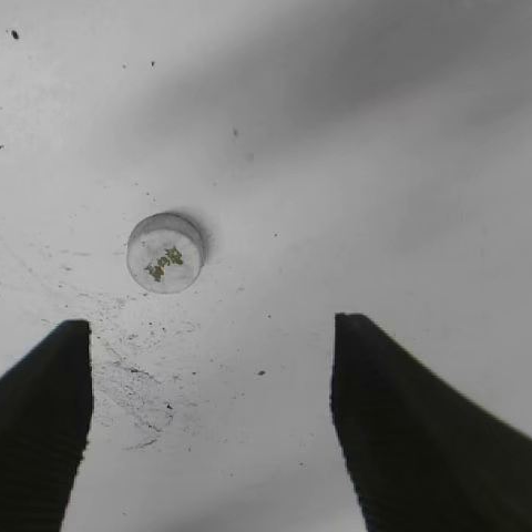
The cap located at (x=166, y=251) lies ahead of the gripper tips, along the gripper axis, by 8 cm.
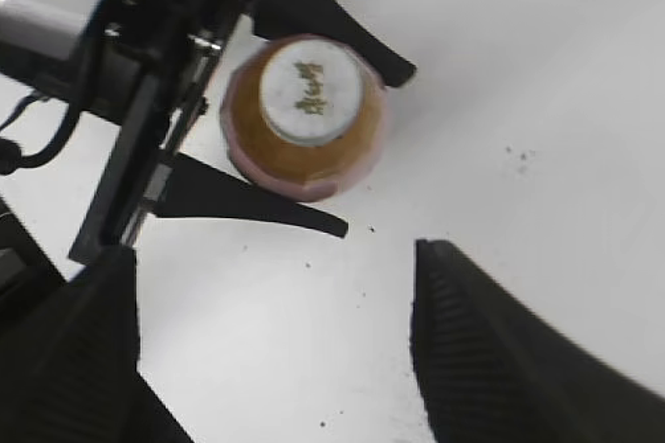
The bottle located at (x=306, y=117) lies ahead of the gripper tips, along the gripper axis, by 7 cm.
